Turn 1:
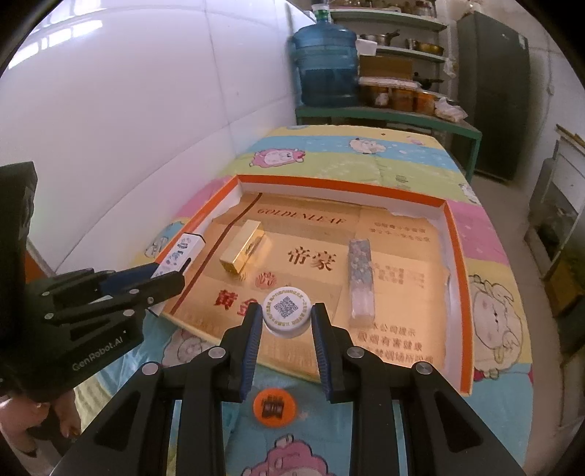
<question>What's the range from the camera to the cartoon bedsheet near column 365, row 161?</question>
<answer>38.8 centimetres</answer>
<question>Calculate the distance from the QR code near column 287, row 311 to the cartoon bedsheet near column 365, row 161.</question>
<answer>36.4 centimetres</answer>
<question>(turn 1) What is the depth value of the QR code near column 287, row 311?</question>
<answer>12.5 centimetres</answer>
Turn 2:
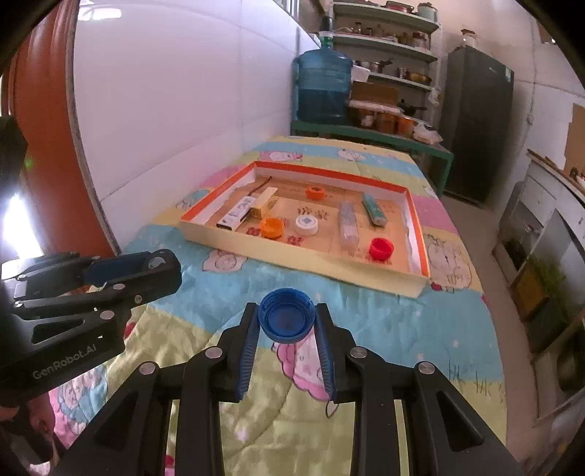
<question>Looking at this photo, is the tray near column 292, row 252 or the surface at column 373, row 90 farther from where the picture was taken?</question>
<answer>the surface at column 373, row 90</answer>
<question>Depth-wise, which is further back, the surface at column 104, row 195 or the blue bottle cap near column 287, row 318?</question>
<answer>the surface at column 104, row 195</answer>
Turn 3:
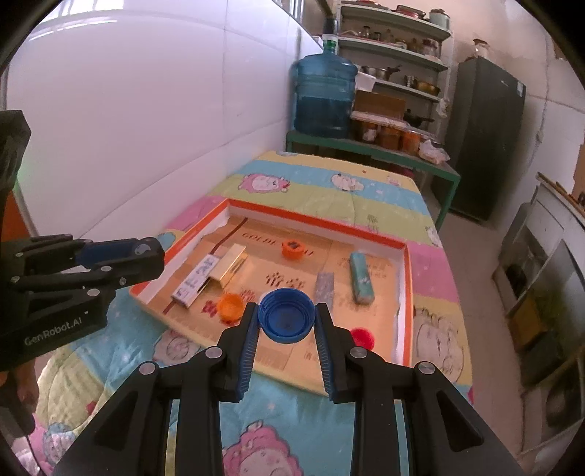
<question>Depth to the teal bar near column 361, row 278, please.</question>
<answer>27.1 centimetres</answer>
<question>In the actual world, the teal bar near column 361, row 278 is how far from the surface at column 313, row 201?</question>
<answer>22.0 centimetres</answer>
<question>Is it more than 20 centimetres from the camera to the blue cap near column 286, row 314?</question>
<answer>no</answer>
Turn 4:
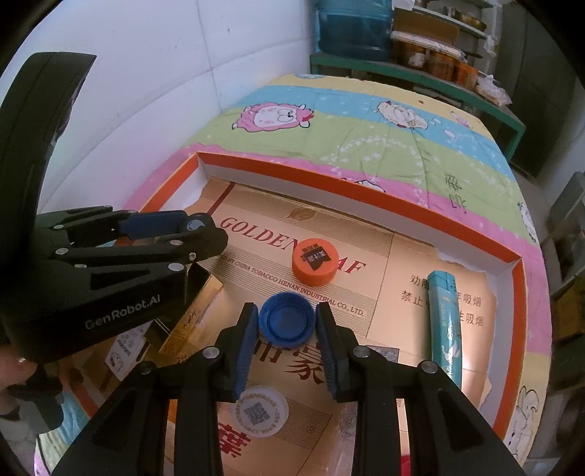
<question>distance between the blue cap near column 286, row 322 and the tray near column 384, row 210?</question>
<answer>10.3 centimetres</answer>
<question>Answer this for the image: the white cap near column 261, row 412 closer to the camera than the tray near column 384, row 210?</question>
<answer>yes</answer>
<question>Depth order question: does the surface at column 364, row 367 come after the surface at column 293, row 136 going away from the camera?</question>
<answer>no</answer>
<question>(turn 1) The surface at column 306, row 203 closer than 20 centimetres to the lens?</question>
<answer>no</answer>
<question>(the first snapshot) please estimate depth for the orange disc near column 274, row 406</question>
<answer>12.7 centimetres</answer>
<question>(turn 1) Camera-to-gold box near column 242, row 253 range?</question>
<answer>22.6 centimetres</answer>
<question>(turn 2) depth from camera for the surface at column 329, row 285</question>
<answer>22.7 centimetres</answer>
